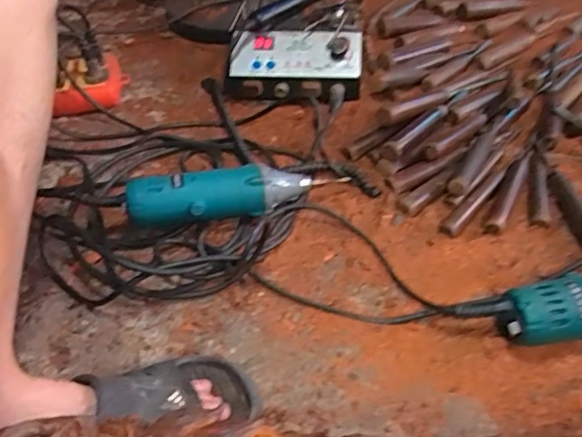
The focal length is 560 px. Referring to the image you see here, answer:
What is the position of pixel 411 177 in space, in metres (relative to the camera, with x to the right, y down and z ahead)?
(0.134, -0.046, 0.621)

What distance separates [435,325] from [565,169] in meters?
0.282

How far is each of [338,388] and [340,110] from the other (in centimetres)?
39.6

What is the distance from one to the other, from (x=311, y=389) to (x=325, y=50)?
449 mm

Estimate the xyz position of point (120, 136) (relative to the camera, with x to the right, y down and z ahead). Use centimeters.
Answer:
(-22.6, -10.8, 74.0)

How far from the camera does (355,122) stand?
2.378 ft

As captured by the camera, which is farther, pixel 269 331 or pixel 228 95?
pixel 228 95

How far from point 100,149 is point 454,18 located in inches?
23.73

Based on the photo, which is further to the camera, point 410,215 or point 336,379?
point 410,215

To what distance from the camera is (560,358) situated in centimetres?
48.4

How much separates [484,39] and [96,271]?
2.174 ft

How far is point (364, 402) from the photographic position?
46.1cm

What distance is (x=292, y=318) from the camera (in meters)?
0.524

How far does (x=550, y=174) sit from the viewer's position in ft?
2.056

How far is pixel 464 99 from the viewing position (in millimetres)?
726

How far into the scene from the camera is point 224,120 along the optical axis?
0.742 metres

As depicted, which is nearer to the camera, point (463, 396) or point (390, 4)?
point (463, 396)

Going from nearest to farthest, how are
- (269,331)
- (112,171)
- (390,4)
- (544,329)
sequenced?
(544,329) → (269,331) → (112,171) → (390,4)

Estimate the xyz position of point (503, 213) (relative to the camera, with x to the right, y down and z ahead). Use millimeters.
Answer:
(229, -6, 600)

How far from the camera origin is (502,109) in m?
0.718

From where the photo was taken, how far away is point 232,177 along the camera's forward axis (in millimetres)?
581

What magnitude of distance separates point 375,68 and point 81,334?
52.3 cm

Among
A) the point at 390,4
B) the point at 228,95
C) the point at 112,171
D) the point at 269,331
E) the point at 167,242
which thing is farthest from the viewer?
the point at 390,4
